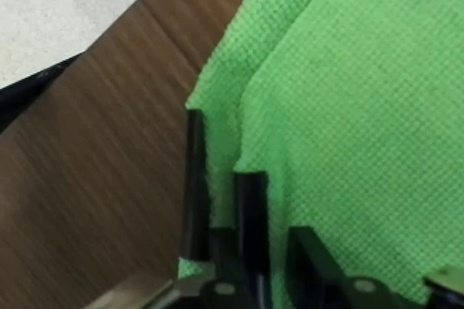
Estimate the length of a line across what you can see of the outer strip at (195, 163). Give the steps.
Real size ~ 4.8 cm
Edges: (195, 109), (195, 261)
Size in the image = 261 - 109 = 152 px
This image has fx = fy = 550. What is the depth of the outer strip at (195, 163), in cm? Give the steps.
Distance from the camera = focal length * real size / size in the image = 550 * 4.8 / 152 = 17.4 cm
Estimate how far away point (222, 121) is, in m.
0.174
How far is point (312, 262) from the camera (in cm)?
14.4
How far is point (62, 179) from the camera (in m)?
0.198
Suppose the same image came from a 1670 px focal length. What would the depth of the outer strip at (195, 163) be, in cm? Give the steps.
Distance from the camera = focal length * real size / size in the image = 1670 * 4.8 / 152 = 52.7 cm
